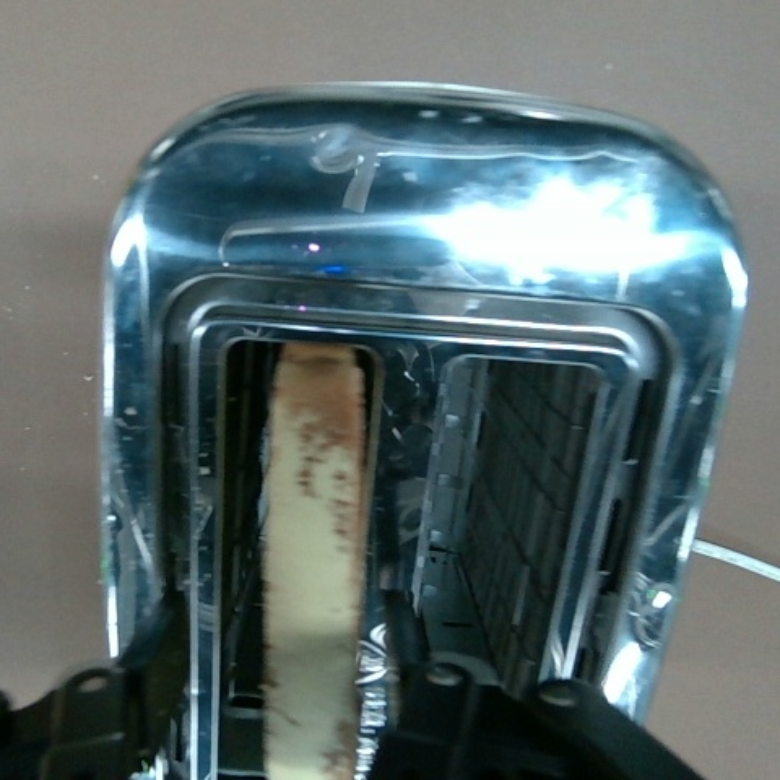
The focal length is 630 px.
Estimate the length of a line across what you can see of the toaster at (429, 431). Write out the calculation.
Actual size ≈ 14.7 cm
Endpoints: (103, 431), (717, 431)
Size in the image = 717 − 103 = 614 px
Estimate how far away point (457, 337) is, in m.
0.142
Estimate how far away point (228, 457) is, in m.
0.161
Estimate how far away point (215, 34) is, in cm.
29.3
